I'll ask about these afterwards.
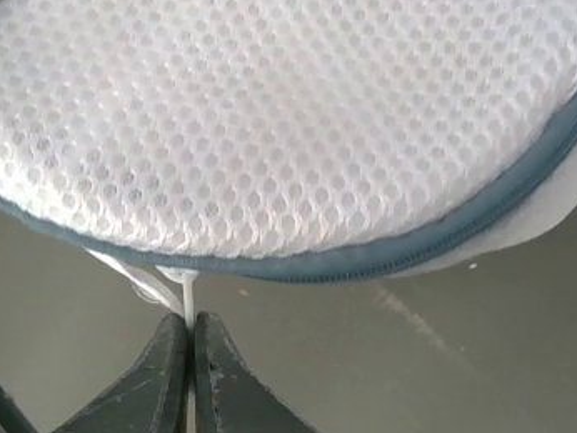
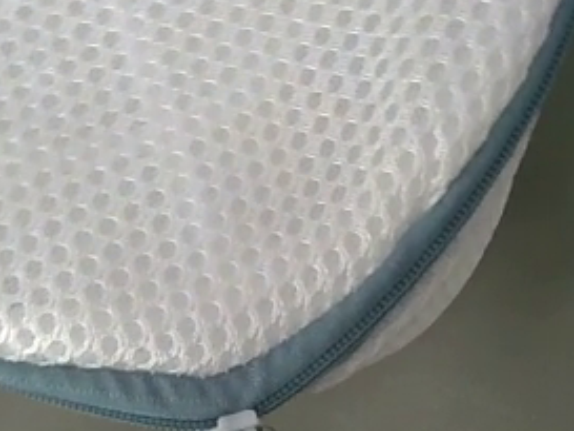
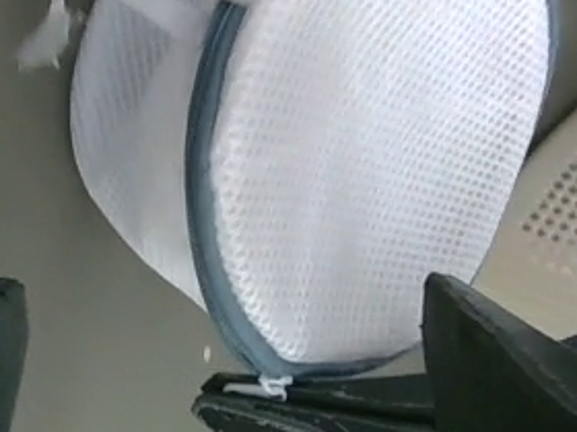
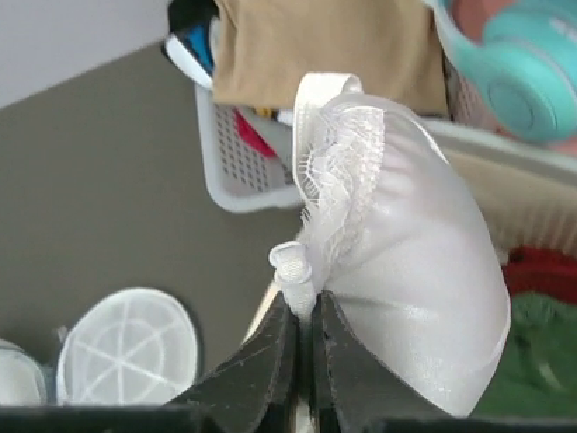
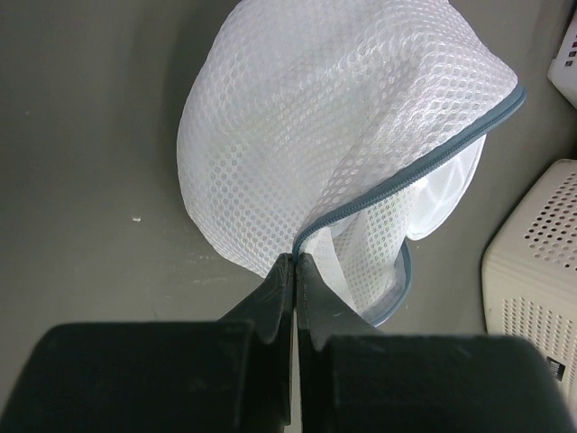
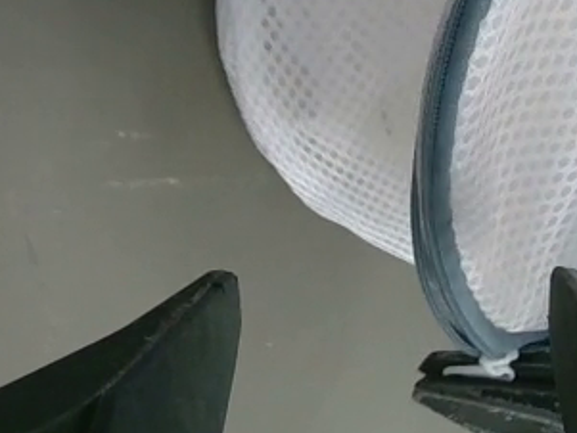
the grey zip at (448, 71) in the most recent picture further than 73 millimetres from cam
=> Yes
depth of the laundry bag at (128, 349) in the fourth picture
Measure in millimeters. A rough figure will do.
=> Roughly 569 millimetres
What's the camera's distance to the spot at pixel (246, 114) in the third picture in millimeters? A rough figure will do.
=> Roughly 204 millimetres
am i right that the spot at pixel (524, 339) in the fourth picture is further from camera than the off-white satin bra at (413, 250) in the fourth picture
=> Yes
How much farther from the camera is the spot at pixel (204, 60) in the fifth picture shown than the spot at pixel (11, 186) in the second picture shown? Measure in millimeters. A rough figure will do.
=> 53 millimetres
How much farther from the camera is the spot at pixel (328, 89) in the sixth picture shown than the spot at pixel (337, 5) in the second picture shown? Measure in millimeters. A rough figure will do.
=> 56 millimetres
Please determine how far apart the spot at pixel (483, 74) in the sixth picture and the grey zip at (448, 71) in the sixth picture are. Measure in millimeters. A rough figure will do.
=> Roughly 8 millimetres
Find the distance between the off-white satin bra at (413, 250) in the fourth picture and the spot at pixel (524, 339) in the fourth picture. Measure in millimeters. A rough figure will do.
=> Roughly 179 millimetres
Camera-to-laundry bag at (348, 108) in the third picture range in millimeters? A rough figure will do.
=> Roughly 236 millimetres
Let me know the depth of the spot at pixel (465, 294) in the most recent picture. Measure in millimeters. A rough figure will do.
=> Roughly 167 millimetres
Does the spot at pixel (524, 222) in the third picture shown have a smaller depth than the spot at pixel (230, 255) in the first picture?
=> No
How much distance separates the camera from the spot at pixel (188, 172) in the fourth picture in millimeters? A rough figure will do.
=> Roughly 645 millimetres
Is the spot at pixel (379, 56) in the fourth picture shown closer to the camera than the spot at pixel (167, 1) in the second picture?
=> No
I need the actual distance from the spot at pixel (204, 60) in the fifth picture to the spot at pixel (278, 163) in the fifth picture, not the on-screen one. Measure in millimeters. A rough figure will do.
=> Roughly 82 millimetres
